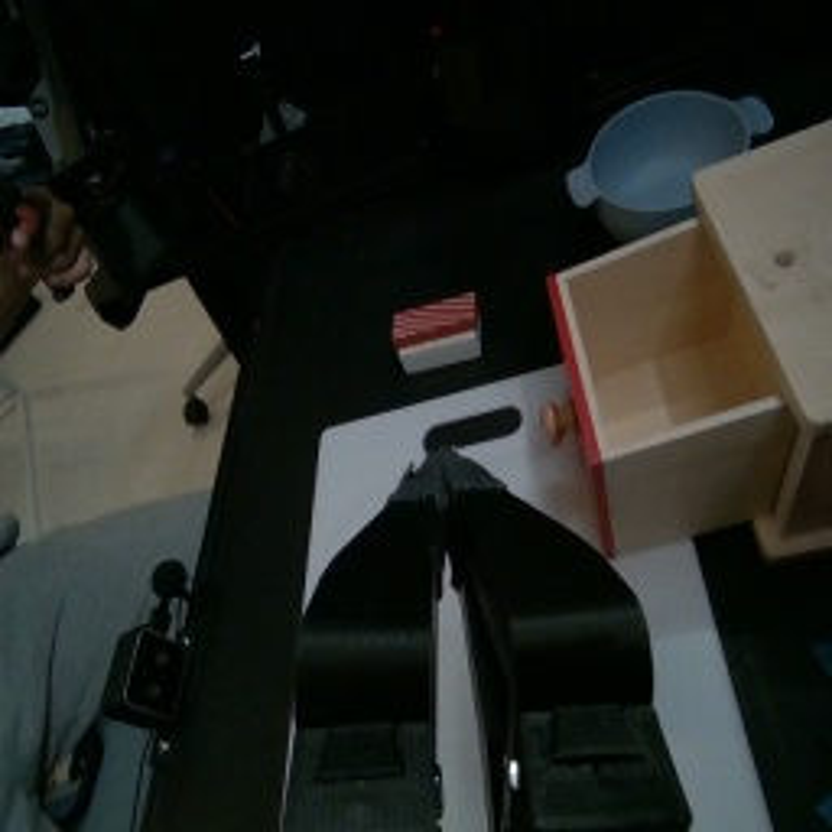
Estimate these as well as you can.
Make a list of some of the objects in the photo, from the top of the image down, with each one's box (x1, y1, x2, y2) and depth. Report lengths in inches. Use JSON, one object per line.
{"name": "light blue bowl", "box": [566, 91, 774, 244], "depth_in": 16.8}
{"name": "wooden drawer box", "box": [549, 124, 832, 556], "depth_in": 13.8}
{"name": "red and white block", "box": [393, 292, 481, 374], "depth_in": 16.3}
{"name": "white cutting board", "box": [306, 367, 770, 832], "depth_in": 16.1}
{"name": "black camera device", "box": [101, 562, 188, 728], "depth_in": 13.9}

